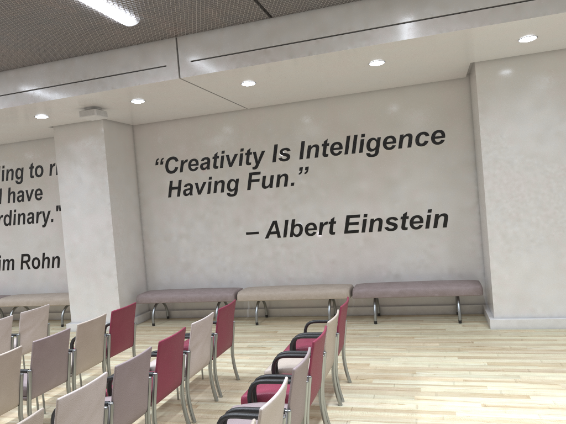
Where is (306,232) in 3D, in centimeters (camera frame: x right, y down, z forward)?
(39, 33, 804)

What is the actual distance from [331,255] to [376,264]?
2.39ft

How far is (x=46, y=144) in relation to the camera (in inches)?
372

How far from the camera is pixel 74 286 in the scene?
8.37m

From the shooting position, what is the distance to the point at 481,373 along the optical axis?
4.96m

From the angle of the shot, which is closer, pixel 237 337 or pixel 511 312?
pixel 511 312

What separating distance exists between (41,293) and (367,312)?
6.07 m

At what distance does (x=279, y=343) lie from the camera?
260 inches

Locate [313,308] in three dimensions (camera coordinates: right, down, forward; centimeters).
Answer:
(50, 158, 800)

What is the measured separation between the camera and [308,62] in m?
5.71

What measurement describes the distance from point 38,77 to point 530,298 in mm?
7093

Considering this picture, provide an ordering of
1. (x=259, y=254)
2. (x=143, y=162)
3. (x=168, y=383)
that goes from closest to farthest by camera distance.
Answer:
(x=168, y=383) → (x=259, y=254) → (x=143, y=162)

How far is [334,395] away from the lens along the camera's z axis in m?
4.71

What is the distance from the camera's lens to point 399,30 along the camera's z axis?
205 inches

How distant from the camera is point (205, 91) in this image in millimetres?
6717

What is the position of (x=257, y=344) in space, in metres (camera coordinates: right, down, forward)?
(-0.34, 1.79, 6.64)

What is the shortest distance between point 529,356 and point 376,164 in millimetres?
3511

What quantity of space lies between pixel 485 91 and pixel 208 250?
5030 millimetres

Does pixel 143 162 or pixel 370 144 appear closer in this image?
pixel 370 144

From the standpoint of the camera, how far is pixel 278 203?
26.8 feet

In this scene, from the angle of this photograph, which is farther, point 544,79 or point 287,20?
point 544,79

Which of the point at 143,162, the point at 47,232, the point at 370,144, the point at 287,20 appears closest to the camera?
the point at 287,20

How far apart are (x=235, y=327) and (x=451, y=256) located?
3.49 meters
